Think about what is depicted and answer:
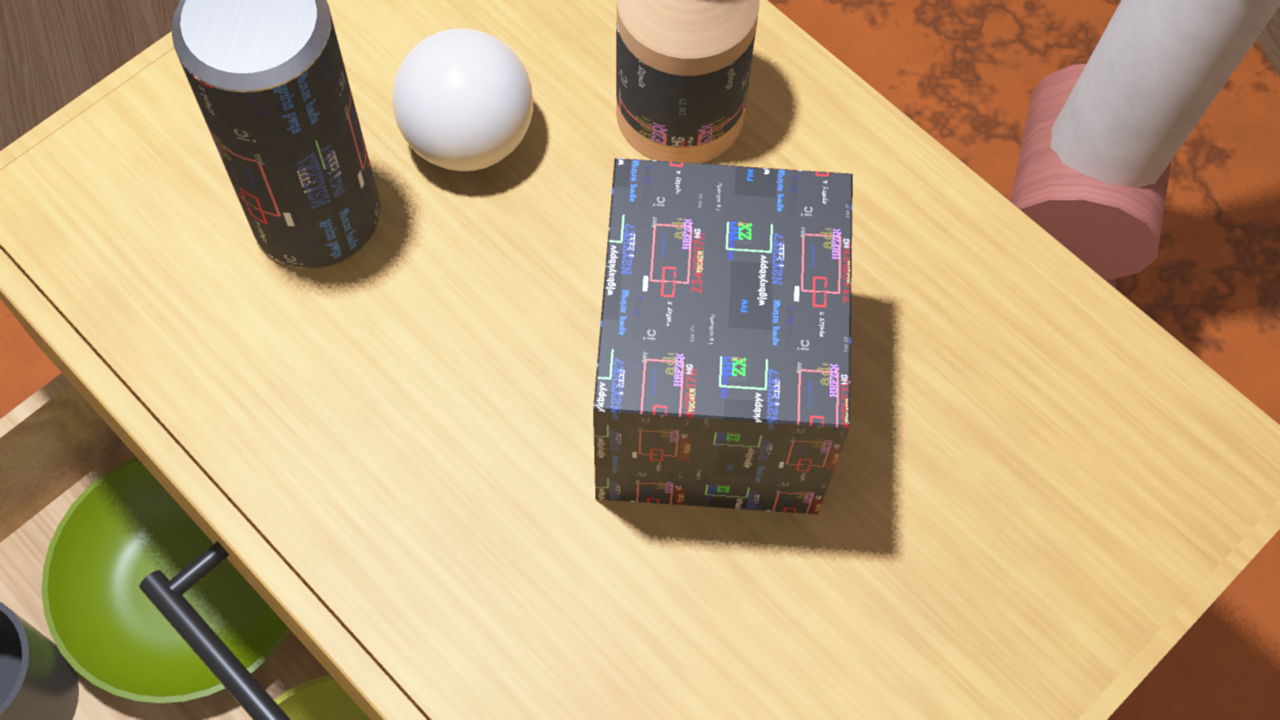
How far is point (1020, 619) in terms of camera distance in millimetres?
583

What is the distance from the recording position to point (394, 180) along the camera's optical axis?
2.152 ft

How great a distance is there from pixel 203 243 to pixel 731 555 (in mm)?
249

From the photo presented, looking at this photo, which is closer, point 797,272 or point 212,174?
point 797,272

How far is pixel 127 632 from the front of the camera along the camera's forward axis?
0.811 m

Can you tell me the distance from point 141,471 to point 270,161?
32.6 centimetres

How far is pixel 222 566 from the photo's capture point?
827mm

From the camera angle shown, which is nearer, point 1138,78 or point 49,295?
point 49,295

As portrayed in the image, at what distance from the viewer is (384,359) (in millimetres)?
622

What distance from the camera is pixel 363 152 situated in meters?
0.601

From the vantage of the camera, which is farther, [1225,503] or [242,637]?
[242,637]

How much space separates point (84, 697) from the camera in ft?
2.630

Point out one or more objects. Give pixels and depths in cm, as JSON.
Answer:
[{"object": "can", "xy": [282, 123], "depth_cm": 54.0}, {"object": "box", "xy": [724, 336], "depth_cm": 53.0}]

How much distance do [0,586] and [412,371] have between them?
1.110ft

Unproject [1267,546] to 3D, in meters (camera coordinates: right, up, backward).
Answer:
(0.390, -0.116, -0.983)

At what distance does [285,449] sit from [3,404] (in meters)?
0.484

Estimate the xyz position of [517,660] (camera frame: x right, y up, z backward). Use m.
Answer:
(-0.045, -0.109, -0.574)

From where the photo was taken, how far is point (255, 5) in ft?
1.733
